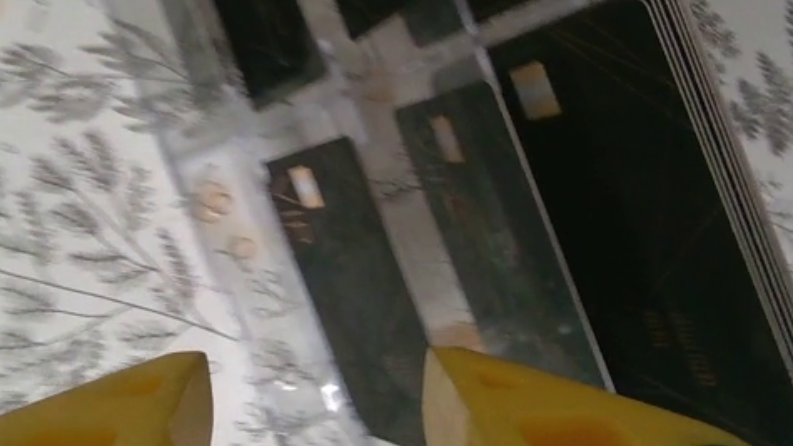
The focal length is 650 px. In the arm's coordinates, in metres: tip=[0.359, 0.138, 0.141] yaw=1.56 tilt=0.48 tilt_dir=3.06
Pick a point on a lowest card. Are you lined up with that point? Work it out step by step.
Lowest card: pixel (356, 283)
Spot straight below the gripper: (303, 274)
Gap right in the image ≈ 0.014 m
Gap up in the image ≈ -0.001 m
Image right, in the arm's axes = (cos(yaw), sin(yaw)) = (cos(1.56), sin(1.56)) = (0.011, 1.000)
Image up, in the arm's axes = (-sin(yaw), cos(yaw)) = (-1.000, 0.011)
Move = gap right * image right + gap up * image up = 0.014 * (0.011, 1.000) + (-0.001) * (-1.000, 0.011) = (0.001, 0.014) m
Target = tip + move = (0.359, 0.138) + (0.001, 0.014) = (0.360, 0.152) m
Distance to move = sqrt(0.001^2 + 0.014^2) = 0.014 m
Lined up (within 0.02 m)? 0.014 < 0.02, so yes
